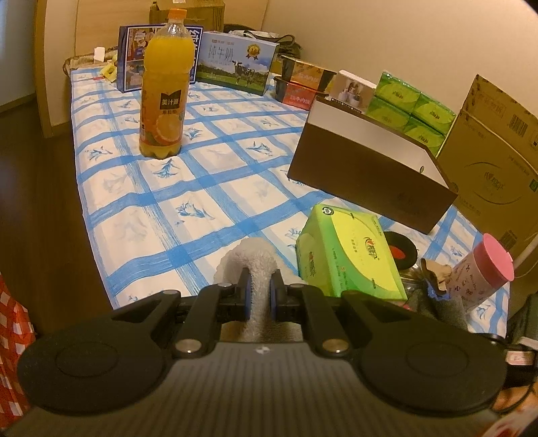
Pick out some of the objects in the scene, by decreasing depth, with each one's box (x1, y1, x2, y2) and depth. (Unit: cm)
- large cardboard box: [149, 0, 225, 32]; 109.1 cm
- instant noodle bowl: [274, 76, 328, 110]; 81.8 cm
- blue milk carton box: [196, 32, 278, 95]; 77.9 cm
- instant noodle bowl: [281, 55, 336, 93]; 76.4 cm
- green tissue pack: [366, 96, 410, 131]; 66.1 cm
- green tissue pack: [403, 116, 445, 156]; 63.1 cm
- green tissue pack: [375, 72, 421, 114]; 61.1 cm
- green tissue pack: [412, 93, 456, 135]; 58.3 cm
- blue milk carton box: [117, 25, 203, 92]; 54.6 cm
- large cardboard box: [288, 98, 457, 234]; 41.6 cm
- orange juice bottle: [139, 9, 195, 159]; 32.6 cm
- green tissue pack: [296, 204, 407, 303]; 25.4 cm
- gray cloth: [407, 289, 468, 330]; 22.9 cm

